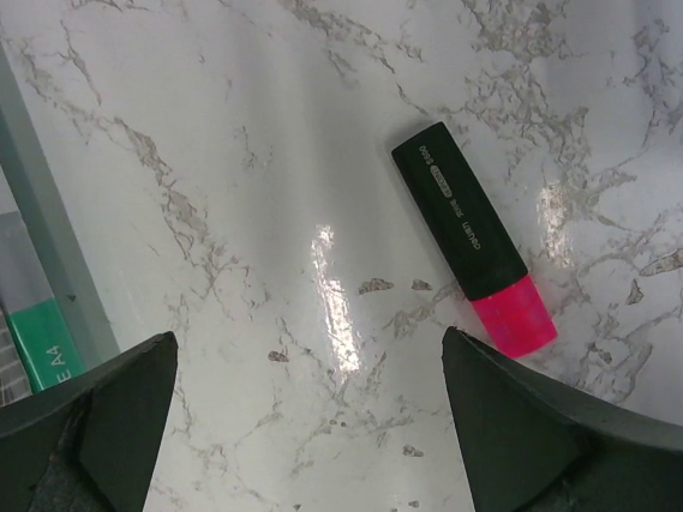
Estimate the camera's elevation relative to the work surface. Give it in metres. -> 0.213 meters.
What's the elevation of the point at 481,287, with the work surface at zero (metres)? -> 0.016 meters.
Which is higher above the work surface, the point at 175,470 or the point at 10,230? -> The point at 10,230.
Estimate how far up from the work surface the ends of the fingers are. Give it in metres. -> 0.078 meters.
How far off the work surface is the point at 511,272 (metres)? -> 0.016 meters.
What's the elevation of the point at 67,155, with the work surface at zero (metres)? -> 0.000 meters.
